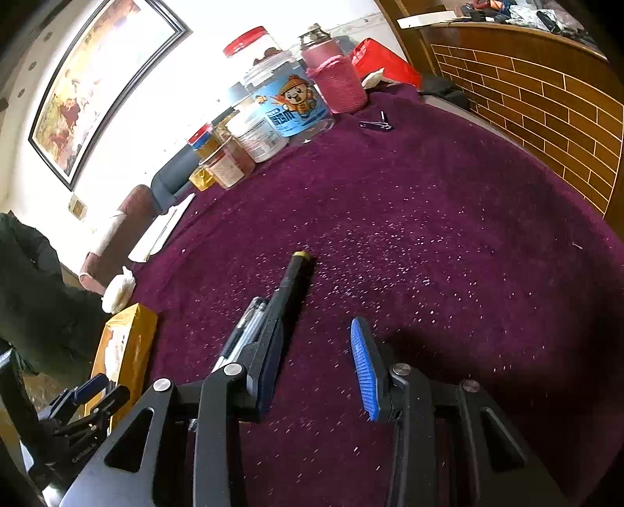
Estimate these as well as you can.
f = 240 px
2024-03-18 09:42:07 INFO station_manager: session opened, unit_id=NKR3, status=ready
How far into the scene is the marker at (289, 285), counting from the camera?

The camera is 7.5 inches from the marker at (289, 285).

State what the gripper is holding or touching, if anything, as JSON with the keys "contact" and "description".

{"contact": "unclear", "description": "Pens lie beside the left finger, but nothing is gripped between the two open fingers."}

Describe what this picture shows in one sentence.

A wrist or hand-held camera looks across a table covered in dark purple cloth scattered with small white specks, with black gripper fingers and pens in the foreground and jars and containers at the far edge.

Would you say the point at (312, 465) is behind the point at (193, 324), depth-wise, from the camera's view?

no

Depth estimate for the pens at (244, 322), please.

The camera is 7.8 inches from the pens at (244, 322).

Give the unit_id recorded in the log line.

NKR3

